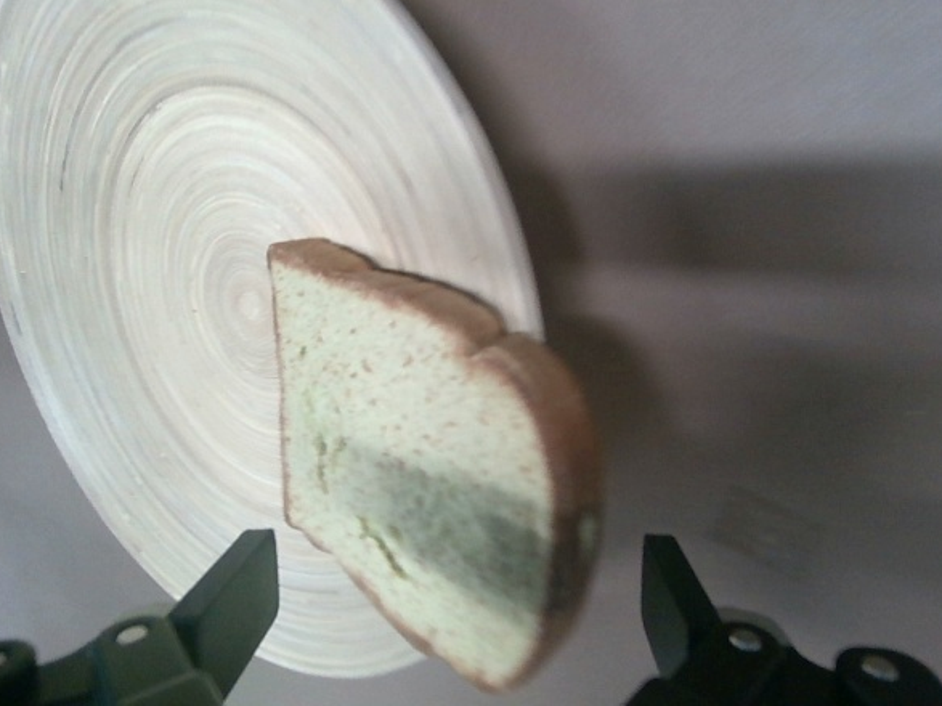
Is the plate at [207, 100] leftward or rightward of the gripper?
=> Left.
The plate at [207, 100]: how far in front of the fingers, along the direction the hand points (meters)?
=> Approx. 0.088 meters.
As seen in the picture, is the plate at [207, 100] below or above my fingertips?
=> Above.
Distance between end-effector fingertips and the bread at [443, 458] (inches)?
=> Approx. 1.0 inches.
